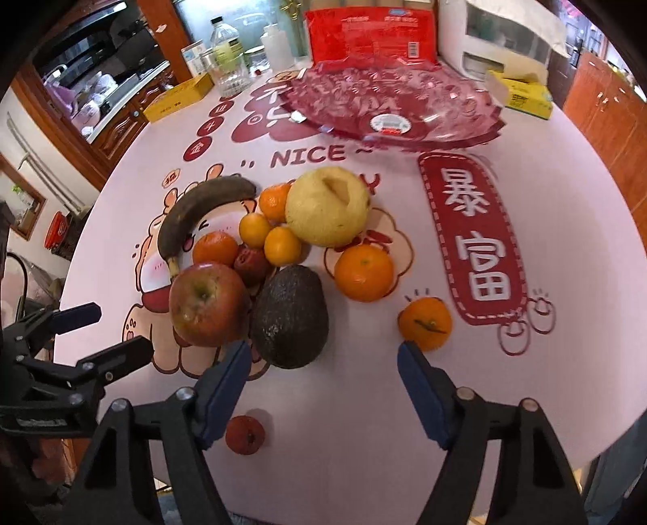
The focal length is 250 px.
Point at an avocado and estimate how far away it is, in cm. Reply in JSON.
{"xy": [289, 317], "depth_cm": 15.4}
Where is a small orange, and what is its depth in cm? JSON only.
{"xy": [425, 323], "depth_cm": 15.5}
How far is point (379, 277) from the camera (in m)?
0.174
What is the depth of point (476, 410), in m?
0.061
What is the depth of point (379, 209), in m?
0.233
